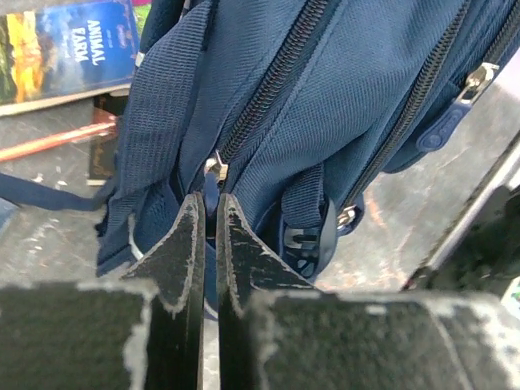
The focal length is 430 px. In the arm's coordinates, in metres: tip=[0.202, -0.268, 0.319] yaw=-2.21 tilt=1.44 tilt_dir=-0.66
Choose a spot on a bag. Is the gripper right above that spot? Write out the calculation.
Bag: pixel (343, 19)
Where the gripper would land: (162, 338)
Gap right in the image ≈ 0.040 m
Gap up in the image ≈ 0.056 m
Image right, in the arm's axes = (cos(yaw), sin(yaw)) = (cos(-2.21), sin(-2.21)) = (-0.597, -0.803)
Image up, in the arm's axes = (-sin(yaw), cos(yaw)) = (0.803, -0.597)
Move = gap right · image right + gap up · image up = 0.040 · (-0.597, -0.803) + 0.056 · (0.803, -0.597) = (0.021, -0.066) m
Target = tip + move = (0.202, -0.268) + (0.021, -0.066) = (0.223, -0.334) m
Length of the move = √(0.021² + (-0.066)²) = 0.069 m
Lined up (within 0.02 m)? 0.069 ≥ 0.02, so no
